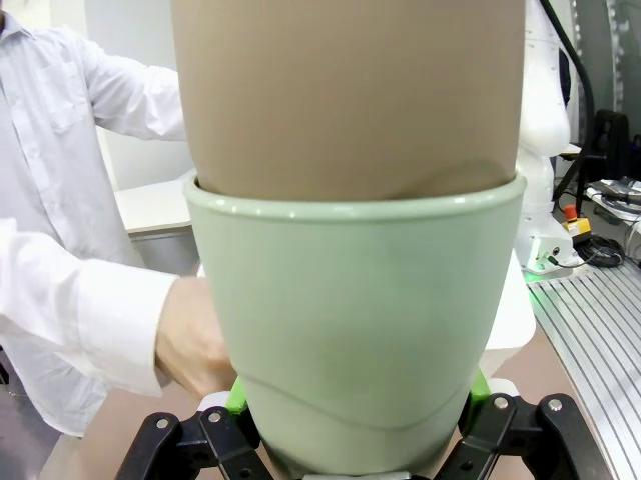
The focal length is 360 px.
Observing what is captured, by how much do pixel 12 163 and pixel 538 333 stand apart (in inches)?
29.74

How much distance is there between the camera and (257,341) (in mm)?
71

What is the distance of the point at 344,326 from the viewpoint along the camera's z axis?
0.062 m

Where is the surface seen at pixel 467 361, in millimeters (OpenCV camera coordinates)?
(33, 26, 75)

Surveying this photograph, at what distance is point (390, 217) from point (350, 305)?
0.055 feet

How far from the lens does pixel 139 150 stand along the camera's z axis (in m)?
1.924

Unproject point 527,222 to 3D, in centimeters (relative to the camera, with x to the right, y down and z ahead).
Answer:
(48.8, -5.7, 76.6)

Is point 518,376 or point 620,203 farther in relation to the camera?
point 620,203

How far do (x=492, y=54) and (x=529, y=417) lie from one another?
93 mm

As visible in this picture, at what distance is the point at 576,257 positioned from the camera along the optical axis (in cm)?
78.6

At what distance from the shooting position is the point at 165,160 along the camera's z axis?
2.147 m

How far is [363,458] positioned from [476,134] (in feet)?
0.258

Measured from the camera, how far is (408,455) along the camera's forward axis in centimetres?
8.4

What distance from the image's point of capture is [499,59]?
5.0 cm

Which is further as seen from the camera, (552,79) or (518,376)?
(552,79)

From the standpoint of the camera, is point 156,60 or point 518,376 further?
point 156,60

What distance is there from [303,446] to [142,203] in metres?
1.468

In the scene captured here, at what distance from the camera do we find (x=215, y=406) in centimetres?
10.1

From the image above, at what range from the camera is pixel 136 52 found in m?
1.823

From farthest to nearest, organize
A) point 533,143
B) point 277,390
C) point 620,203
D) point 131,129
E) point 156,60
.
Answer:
point 156,60, point 620,203, point 533,143, point 131,129, point 277,390

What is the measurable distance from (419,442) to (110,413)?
1.491 feet

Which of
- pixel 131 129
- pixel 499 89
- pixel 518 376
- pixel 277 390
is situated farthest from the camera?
pixel 131 129

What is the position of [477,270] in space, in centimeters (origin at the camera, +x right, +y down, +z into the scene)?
(2.8, 0.4, 6.2)
